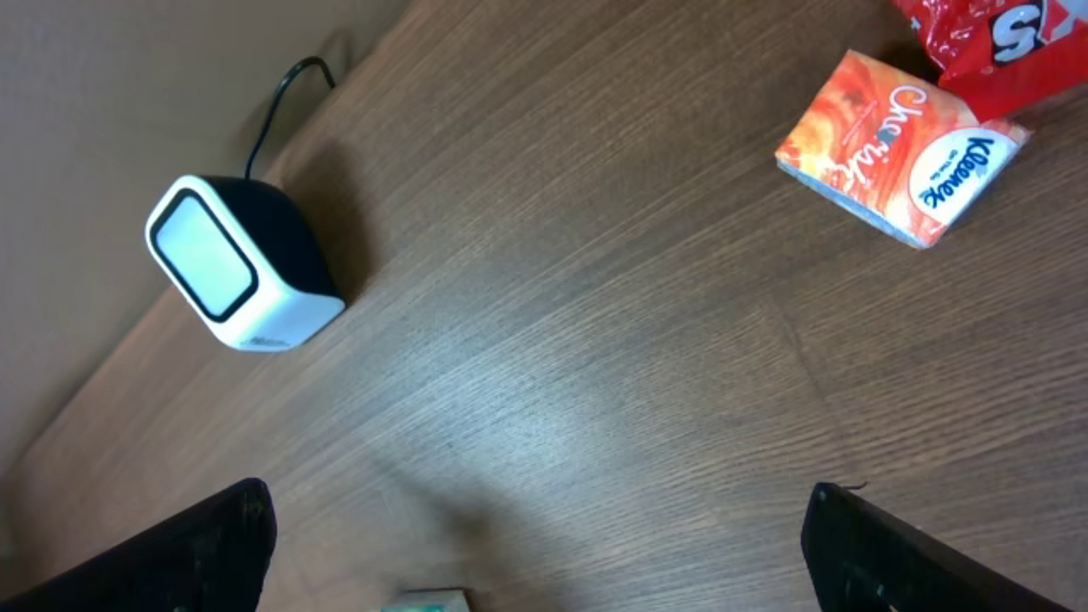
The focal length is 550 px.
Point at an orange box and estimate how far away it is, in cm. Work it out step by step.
Pixel: (889, 147)
Edge pixels: (817, 98), (977, 194)
Span in the image = √((977 − 817)² + (194 − 98)²) = 187 px
True span ≈ 7.1 cm
Depth = focal length × true span ÷ span in the image = 550 × 7.1 ÷ 187 = 20.9 cm
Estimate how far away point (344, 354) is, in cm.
42.5
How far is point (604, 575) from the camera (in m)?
0.325
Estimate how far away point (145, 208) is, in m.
0.446
